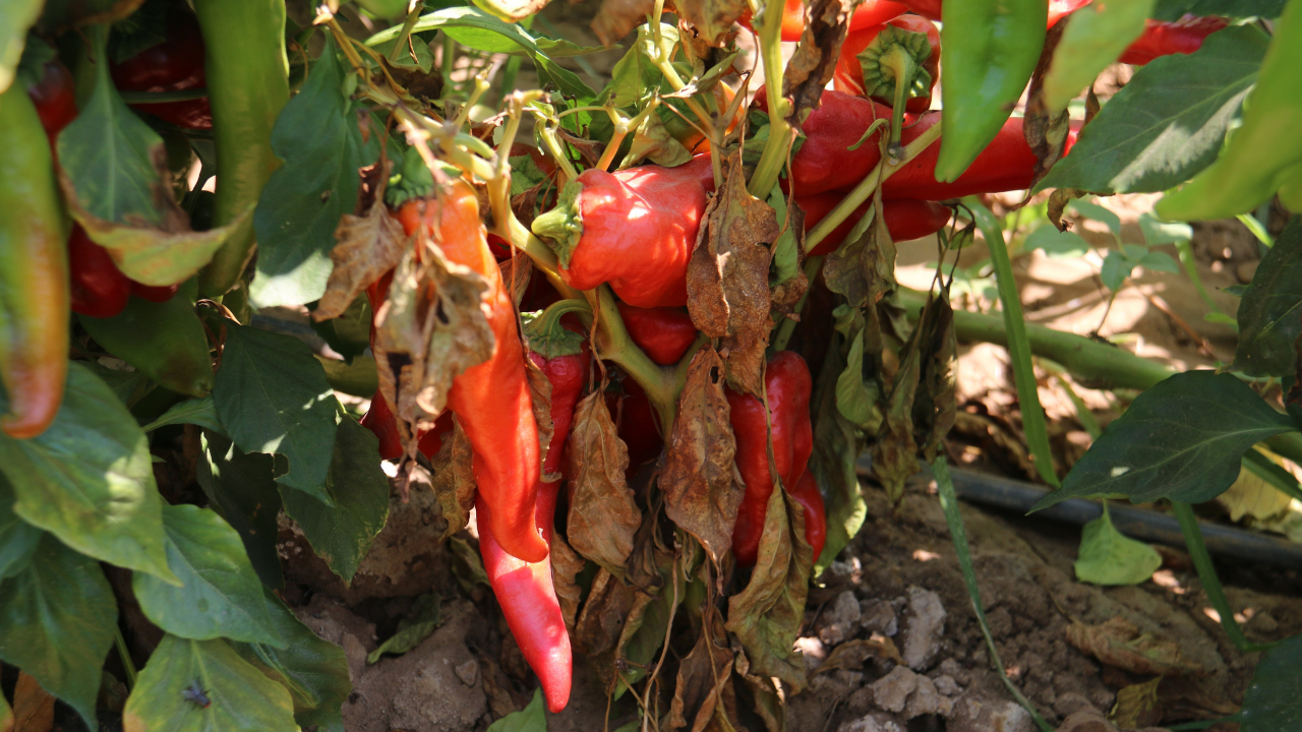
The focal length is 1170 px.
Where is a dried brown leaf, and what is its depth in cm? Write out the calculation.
Location: (734, 278)
Edge pixels: (732, 158), (740, 389)
Apparent size = √((740 - 732)² + (389 - 158)²) = 231 px
Actual size ≈ 7.5 cm
Distance = focal length × actual size / apparent size = 1170 × 7.5 / 231 = 38.0 cm
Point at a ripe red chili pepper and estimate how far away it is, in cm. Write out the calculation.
Location: (491, 380)
Edge pixels: (452, 185), (528, 560)
Apparent size = √((528 - 452)² + (560 - 185)²) = 383 px
Actual size ≈ 11.9 cm
Distance = focal length × actual size / apparent size = 1170 × 11.9 / 383 = 36.4 cm
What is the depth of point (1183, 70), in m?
0.344
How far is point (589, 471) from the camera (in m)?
0.410
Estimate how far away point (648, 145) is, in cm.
39.6
